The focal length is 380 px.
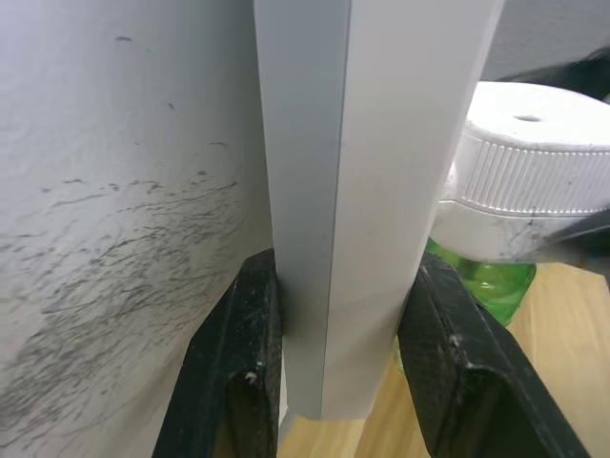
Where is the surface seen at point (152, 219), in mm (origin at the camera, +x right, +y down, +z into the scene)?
(-35, -2, 86)

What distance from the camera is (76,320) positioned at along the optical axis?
7.7 cm

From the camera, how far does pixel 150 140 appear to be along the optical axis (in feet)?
0.259

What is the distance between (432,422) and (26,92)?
86mm

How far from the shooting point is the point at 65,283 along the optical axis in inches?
2.84

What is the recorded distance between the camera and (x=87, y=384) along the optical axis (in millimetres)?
86

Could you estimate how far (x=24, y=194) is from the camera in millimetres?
60

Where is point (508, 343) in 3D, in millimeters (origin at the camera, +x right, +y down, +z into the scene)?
(33, 19, 62)

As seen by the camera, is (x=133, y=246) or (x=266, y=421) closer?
(x=266, y=421)

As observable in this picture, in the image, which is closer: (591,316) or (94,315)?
(94,315)

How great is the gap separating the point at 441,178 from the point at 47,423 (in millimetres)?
93

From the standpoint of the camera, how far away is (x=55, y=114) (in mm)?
61

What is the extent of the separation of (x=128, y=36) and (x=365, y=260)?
58 millimetres

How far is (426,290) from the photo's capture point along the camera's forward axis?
69 mm

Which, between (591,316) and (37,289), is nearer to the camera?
(37,289)

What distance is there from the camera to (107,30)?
0.063 m

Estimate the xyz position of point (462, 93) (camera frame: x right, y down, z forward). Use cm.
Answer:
(2.2, -1.9, 5.3)

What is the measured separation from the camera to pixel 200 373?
0.060 meters

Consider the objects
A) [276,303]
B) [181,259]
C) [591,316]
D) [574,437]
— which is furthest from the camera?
[591,316]

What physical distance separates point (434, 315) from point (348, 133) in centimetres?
3.4

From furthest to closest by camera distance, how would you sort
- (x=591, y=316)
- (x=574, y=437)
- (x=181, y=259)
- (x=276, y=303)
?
(x=591, y=316) → (x=181, y=259) → (x=276, y=303) → (x=574, y=437)

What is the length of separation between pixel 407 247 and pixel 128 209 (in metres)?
0.058

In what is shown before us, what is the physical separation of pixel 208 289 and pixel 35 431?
0.172 feet
